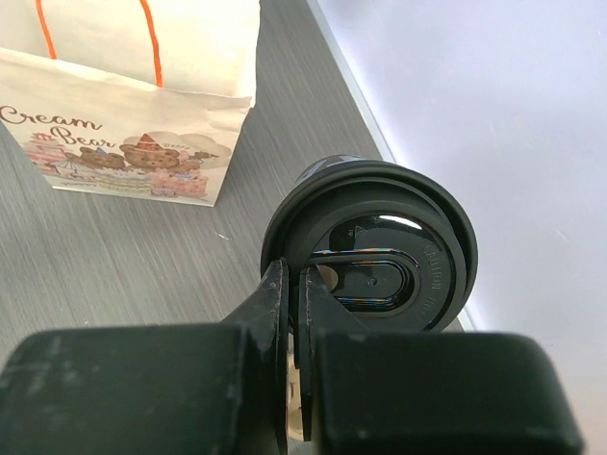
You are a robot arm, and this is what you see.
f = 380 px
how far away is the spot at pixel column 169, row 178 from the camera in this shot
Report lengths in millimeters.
Around 458 millimeters.

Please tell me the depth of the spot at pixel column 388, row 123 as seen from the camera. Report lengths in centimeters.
Close to 70.2 centimeters.

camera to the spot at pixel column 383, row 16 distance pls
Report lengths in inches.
I'd say 24.7 inches.

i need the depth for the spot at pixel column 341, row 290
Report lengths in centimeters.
Estimated at 15.1 centimeters.

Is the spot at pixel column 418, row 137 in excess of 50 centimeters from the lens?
yep

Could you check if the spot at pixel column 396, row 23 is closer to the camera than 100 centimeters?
yep

